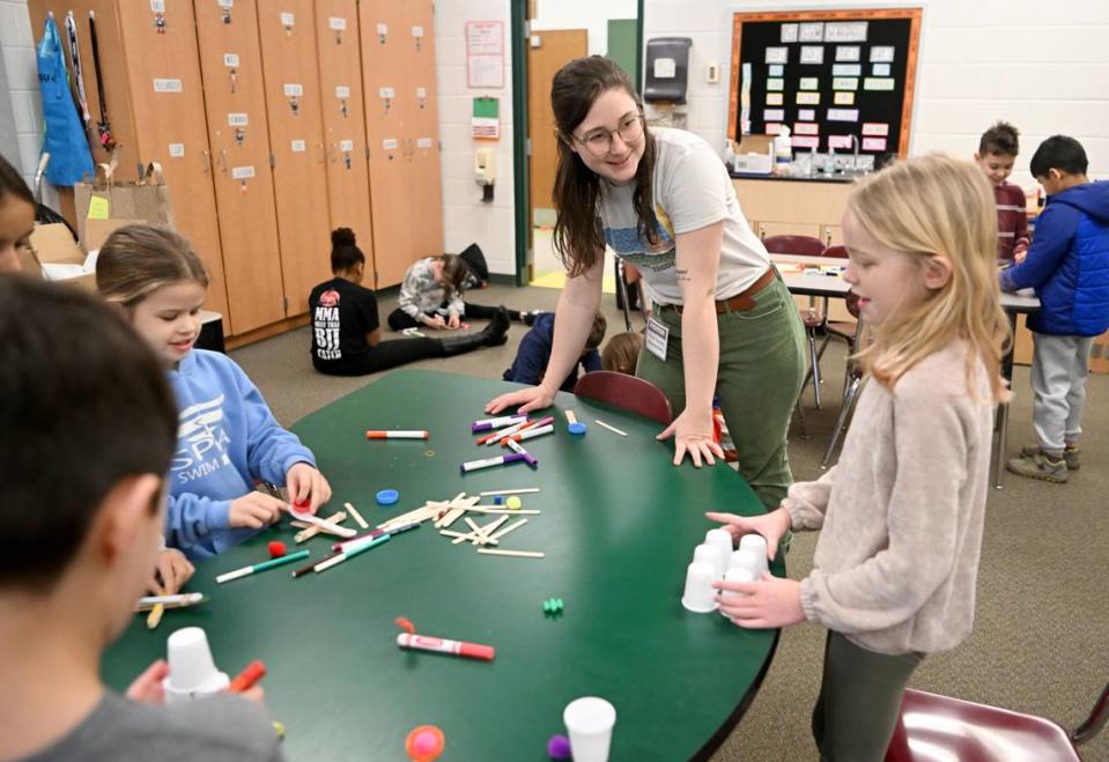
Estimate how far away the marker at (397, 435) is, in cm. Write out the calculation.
Edges: (365, 435), (429, 435)
Real size across the line of sight: about 14.2 cm
Size in the image = 429 - 365 = 64 px
Focal length: about 830 px
Distance from the camera = focal length * real size / size in the image = 830 * 14.2 / 64 = 184.2 cm
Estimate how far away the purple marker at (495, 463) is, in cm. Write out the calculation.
Edges: (459, 468), (522, 456)
Real size across the line of sight: about 13.2 cm
Size in the image = sqrt((522 - 459)^2 + (468 - 456)^2) = 64 px
Distance from the camera = focal length * real size / size in the image = 830 * 13.2 / 64 = 171.2 cm
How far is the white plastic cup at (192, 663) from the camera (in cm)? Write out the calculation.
Edges: (196, 626), (196, 697)
Real size across the line of sight: about 8.5 cm
Size in the image = 697 - 626 = 71 px
Distance from the camera = focal length * real size / size in the image = 830 * 8.5 / 71 = 99.4 cm
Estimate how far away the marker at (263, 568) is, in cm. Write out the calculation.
Edges: (215, 581), (310, 552)
Real size across the line of sight: about 15.8 cm
Size in the image = sqrt((310 - 215)^2 + (581 - 552)^2) = 99 px
Distance from the camera = focal length * real size / size in the image = 830 * 15.8 / 99 = 132.5 cm
